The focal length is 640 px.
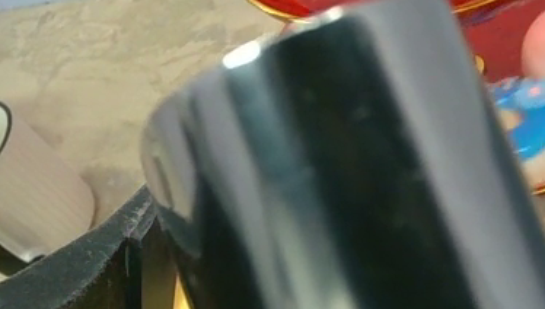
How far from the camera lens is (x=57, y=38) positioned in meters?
0.632

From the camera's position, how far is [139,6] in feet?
1.987

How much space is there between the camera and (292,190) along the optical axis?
0.264 ft

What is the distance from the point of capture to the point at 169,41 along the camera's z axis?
548 mm

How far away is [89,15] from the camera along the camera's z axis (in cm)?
63.5

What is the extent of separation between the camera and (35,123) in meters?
0.554

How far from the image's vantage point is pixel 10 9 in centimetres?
72.1

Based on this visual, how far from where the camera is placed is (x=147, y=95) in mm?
510

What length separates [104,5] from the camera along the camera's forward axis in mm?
638
